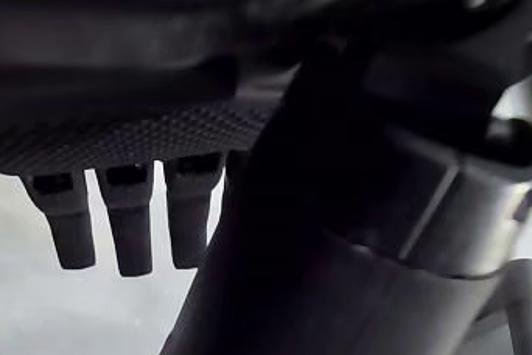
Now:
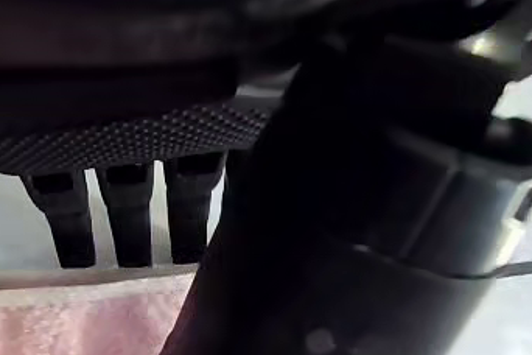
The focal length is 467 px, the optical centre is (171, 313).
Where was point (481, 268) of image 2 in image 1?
on the gripper
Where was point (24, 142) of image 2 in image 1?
on the gripper
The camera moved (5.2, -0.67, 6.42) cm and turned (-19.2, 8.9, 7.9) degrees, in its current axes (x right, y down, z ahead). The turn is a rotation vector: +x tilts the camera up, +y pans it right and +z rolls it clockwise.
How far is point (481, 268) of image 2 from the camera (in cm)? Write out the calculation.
In image 1: it moves with the camera, so can't triangulate
Depth by eye ~ 4.2 cm
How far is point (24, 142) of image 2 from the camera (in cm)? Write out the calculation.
In image 1: it moves with the camera, so can't triangulate
Depth by eye ~ 6.6 cm
